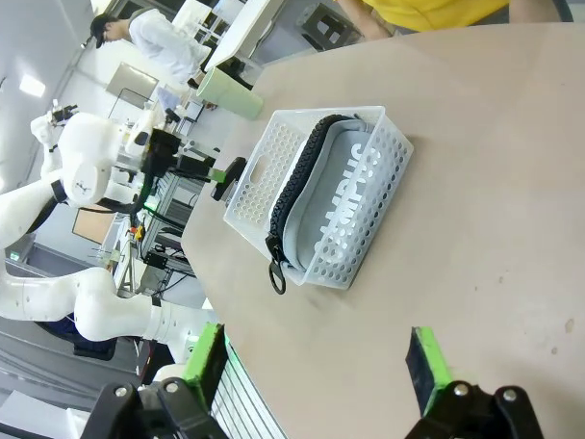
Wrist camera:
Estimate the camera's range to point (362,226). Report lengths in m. 0.39 meters
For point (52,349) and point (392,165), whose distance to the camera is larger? point (52,349)
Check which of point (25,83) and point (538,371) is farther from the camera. point (25,83)
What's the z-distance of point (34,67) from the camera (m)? 2.75 meters
